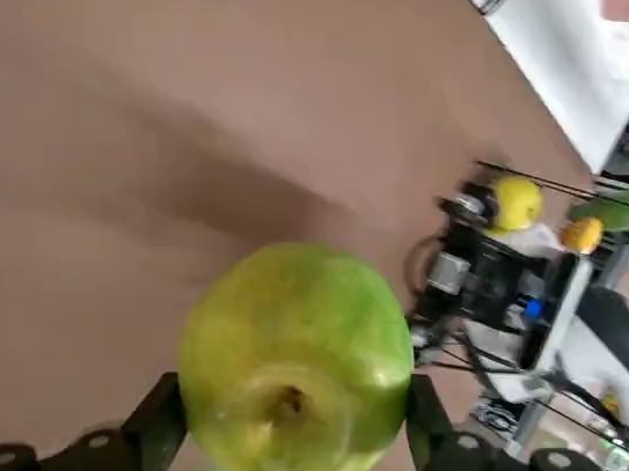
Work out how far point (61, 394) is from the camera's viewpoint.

approximately 56.9 centimeters

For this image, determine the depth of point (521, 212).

approximately 85.8 centimeters

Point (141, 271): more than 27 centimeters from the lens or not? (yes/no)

yes

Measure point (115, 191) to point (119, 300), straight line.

approximately 14.3 centimeters

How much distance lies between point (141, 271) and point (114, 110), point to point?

approximately 20.0 centimeters

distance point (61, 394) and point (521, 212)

approximately 81.5 centimeters

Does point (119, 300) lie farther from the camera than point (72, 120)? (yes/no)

yes

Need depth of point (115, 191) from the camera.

approximately 52.3 centimeters

